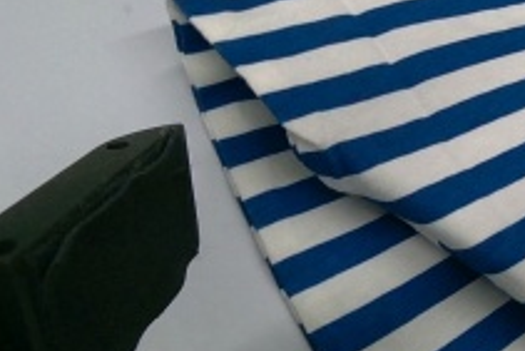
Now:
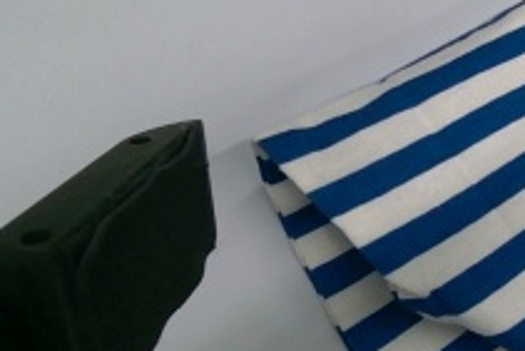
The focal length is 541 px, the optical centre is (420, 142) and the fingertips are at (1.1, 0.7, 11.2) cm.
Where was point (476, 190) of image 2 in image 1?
[391, 67]
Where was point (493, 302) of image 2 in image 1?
[396, 166]
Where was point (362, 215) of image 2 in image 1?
[267, 68]
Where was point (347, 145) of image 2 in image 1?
[262, 11]
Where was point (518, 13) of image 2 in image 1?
out of view
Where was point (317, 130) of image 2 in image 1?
[235, 0]
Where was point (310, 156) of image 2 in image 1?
[224, 14]
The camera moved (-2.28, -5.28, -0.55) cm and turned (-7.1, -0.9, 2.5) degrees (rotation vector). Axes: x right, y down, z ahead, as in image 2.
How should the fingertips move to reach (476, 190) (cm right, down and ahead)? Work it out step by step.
Same point in image 1: (391, 67)
Lens distortion: small
Without the rotation = (391, 67) rotated by (7.1, 0.9, -2.5) degrees = (394, -2)
Parallax in y = -2 − 190 = -192 px
Pixels from centre = -2 − 142 = -144 px
Depth = (focal length × move down − pixels from centre × move ahead) / parallax = (541 × (-5.28) − (-144) × (-0.55)) / (-192) = (-2856.48 − 79.2) / (-192) = -2935.68 / (-192) = 15.3 cm
Right of the camera = (x − centre x) × depth / focal length = (476 − 420) × 15.3 / 541 = 1.6 cm
Down from the camera = (y − centre y) × depth / focal length = (190 − 142) × 15.3 / 541 = 1.4 cm
From the fingertips = (right, down, depth) − fingertips = (1.6, 1.4, 15.3) − (1.1, 0.7, 11.2) = (0.5, 0.7, 4.1) cm
Between the fingers? no
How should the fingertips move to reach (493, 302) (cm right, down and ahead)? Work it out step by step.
Same point in image 1: (396, 166)
Lens distortion: small
Without the rotation = (396, 166) rotated by (7.1, 0.9, -2.5) degrees = (404, 100)
Parallax in y = 100 − 302 = -202 px
Pixels from centre = 100 − 142 = -42 px
Depth = (focal length × move down − pixels from centre × move ahead) / parallax = (541 × (-5.28) − (-42) × (-0.55)) / (-202) = (-2856.48 − 23.1) / (-202) = -2879.58 / (-202) = 14.3 cm
Right of the camera = (x − centre x) × depth / focal length = (493 − 420) × 14.3 / 541 = 1.9 cm
Down from the camera = (y − centre y) × depth / focal length = (302 − 142) × 14.3 / 541 = 4.2 cm
From the fingertips = (right, down, depth) − fingertips = (1.9, 4.2, 14.3) − (1.1, 0.7, 11.2) = (0.8, 3.5, 3.1) cm
Between the fingers? no
